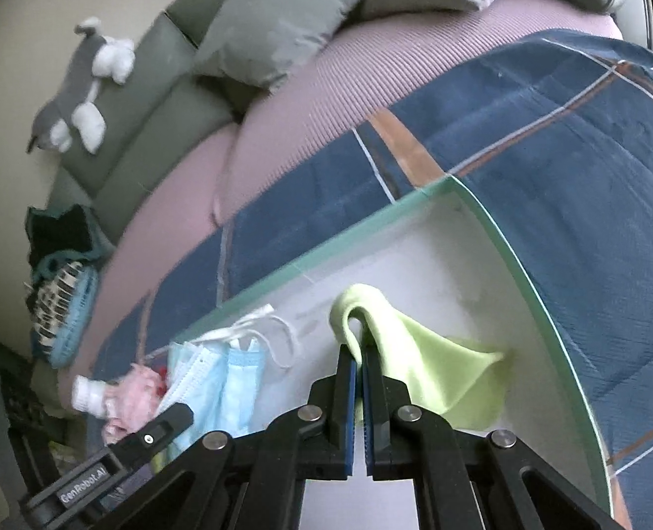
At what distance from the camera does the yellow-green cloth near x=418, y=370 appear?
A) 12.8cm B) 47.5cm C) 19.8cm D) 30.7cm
A) 12.8cm

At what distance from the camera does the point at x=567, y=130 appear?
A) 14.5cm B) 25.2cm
A) 14.5cm

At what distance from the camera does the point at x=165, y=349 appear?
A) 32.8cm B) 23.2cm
A) 32.8cm

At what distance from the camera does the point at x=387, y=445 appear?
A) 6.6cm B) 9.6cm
A) 6.6cm

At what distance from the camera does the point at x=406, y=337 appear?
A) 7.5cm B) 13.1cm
B) 13.1cm

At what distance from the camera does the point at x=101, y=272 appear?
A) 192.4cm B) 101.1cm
B) 101.1cm

